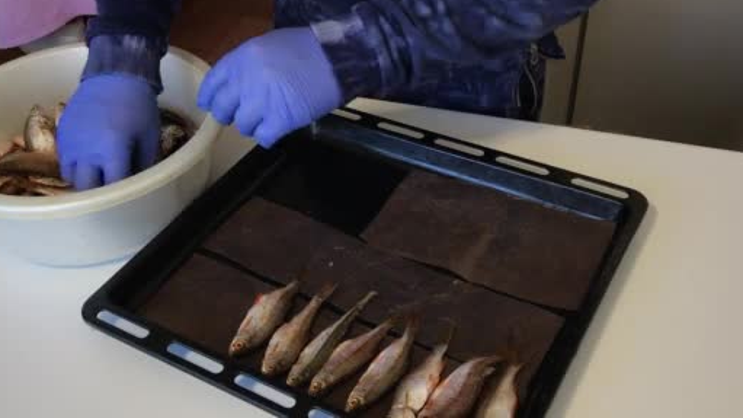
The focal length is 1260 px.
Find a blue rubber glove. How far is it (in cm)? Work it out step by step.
Position in the image: (272, 85)
Endpoints: (198, 104), (332, 69)
Size in pixels = sqrt((332 - 198)^2 + (104 - 69)^2) = 138 px
True size: about 13.9 cm
Depth = focal length * true size / size in pixels = 1260 * 13.9 / 138 = 126.9 cm
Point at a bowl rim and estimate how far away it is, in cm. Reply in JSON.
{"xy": [61, 201], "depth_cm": 119.9}
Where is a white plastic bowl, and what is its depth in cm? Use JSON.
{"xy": [77, 211], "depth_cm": 120.5}
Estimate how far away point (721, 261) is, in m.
1.247
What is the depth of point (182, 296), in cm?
121.0
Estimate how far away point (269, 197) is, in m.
1.331
